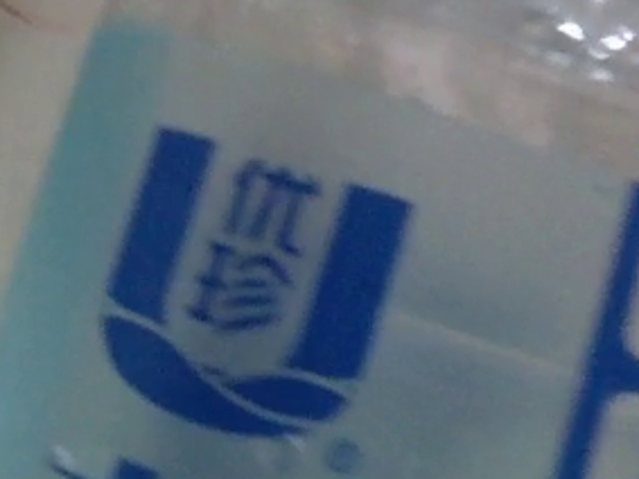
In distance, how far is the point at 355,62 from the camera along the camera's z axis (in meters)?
0.098

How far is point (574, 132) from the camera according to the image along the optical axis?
0.335 ft

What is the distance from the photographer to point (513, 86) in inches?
3.98

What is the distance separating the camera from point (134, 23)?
95 mm

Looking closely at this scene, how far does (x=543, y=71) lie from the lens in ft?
0.332

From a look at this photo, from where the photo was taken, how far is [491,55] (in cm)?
10.0

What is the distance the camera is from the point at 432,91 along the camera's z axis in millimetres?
100

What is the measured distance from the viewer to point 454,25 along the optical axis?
0.326 feet
